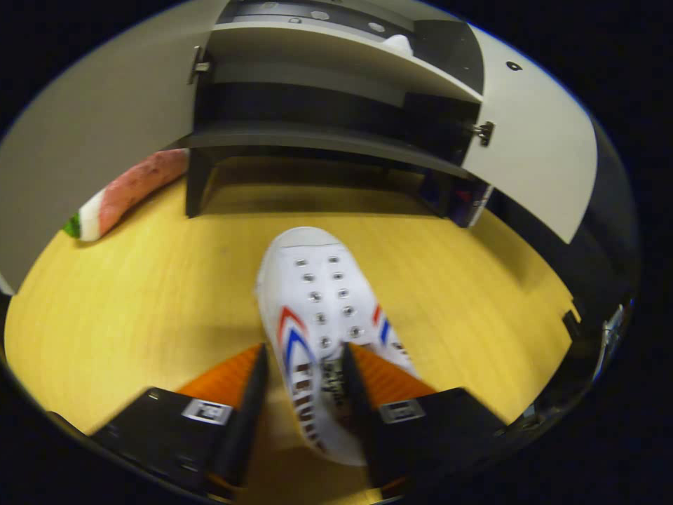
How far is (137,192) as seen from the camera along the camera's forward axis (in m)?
0.216

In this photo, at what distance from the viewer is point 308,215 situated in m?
0.312

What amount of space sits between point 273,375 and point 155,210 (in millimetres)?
305

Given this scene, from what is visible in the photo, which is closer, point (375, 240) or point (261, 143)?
point (261, 143)

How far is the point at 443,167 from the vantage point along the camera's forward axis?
0.314m

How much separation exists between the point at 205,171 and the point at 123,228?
0.152m

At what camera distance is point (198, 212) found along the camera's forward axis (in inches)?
10.07

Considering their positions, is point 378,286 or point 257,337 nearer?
point 257,337

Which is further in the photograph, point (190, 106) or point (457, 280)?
point (457, 280)

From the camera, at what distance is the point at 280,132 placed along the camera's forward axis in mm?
239

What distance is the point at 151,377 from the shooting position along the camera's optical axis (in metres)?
0.095

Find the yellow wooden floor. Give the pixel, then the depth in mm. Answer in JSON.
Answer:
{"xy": [136, 308], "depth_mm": 134}

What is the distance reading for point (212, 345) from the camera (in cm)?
13.7

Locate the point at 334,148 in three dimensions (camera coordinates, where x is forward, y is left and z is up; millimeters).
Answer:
(250, -2, 146)

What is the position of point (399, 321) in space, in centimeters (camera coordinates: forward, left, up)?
(20.1, -6.2, -7.4)

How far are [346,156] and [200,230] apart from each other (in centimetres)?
43.7

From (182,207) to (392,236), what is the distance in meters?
0.312

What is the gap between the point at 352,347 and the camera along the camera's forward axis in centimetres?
13.4
